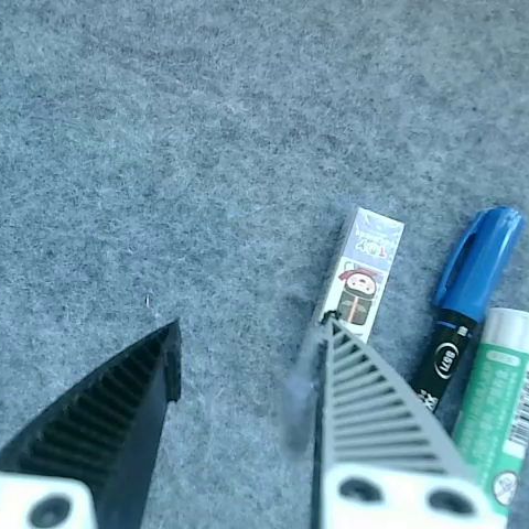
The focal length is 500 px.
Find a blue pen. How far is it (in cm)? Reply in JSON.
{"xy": [465, 291], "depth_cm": 17.2}
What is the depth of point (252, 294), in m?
0.177
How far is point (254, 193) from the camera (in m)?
0.185
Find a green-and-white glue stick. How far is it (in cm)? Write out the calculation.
Location: (500, 398)
Endpoints: (479, 477), (525, 312)
Span in pixels = √((525 - 479)² + (477 - 312)²) = 171 px
Real span ≈ 5.5 cm
Depth = focal length × real span / span in pixels = 500 × 5.5 / 171 = 16.1 cm
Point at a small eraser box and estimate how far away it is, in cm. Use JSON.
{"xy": [360, 277], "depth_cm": 16.7}
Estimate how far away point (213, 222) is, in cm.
18.2
